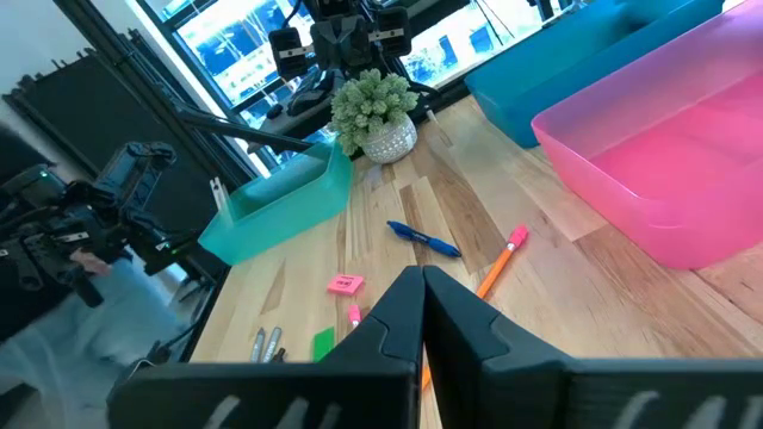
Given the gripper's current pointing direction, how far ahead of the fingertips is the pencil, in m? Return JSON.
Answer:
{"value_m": 0.220}
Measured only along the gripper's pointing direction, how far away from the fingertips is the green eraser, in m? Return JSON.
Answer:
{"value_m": 0.216}
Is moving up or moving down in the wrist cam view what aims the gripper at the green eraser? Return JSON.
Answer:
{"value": "down"}
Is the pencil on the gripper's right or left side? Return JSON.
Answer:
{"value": "right"}
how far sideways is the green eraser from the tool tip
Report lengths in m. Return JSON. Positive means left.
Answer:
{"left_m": 0.075}
